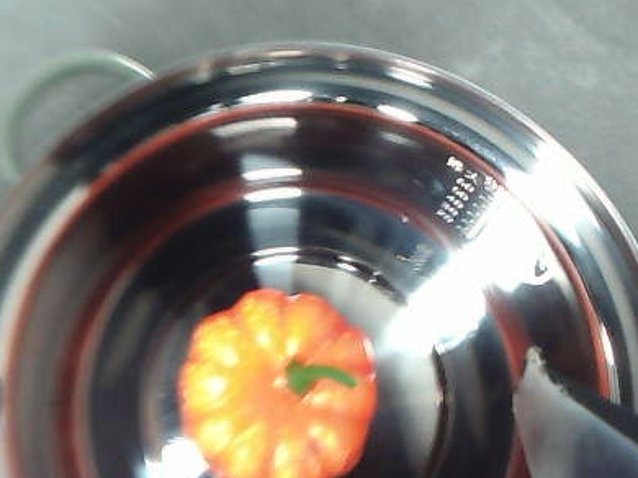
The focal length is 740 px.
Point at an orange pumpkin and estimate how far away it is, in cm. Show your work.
Position in the image: (275, 375)
Edges: (197, 444), (366, 339)
Size in the image = √((366 - 197)² + (444 - 339)²) = 199 px
True size ≈ 7.3 cm
Distance = focal length · true size / size in the image = 740 · 7.3 / 199 = 27.1 cm
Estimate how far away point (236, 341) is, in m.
0.270
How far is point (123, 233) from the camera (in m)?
0.296
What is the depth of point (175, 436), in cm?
32.7
